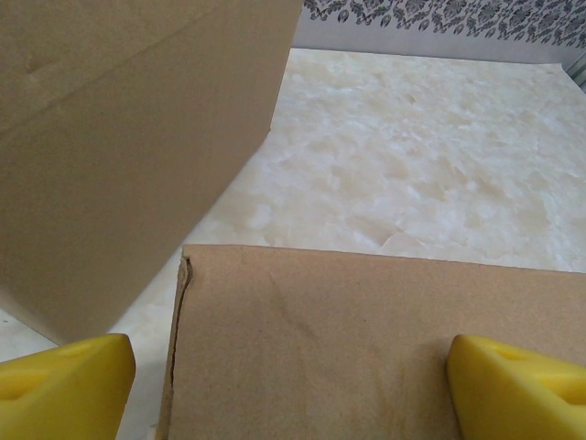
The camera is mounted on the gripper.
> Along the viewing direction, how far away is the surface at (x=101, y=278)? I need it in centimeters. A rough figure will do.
~17 cm.
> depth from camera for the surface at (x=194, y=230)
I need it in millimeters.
~268 mm.
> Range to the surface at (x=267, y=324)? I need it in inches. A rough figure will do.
~4 in.
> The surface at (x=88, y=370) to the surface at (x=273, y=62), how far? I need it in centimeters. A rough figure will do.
~21 cm.
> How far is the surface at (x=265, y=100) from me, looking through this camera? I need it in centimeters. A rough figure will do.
~26 cm.
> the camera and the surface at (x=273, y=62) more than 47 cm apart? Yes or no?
No.
